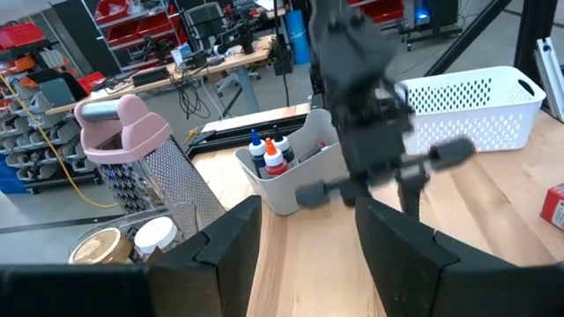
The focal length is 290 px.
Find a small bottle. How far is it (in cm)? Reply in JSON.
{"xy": [277, 164], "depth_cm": 41.9}
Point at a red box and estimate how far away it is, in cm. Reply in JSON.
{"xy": [549, 206], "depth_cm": 32.2}
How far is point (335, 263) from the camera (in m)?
0.36
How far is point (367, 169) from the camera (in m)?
0.26
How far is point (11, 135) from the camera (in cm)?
253.5
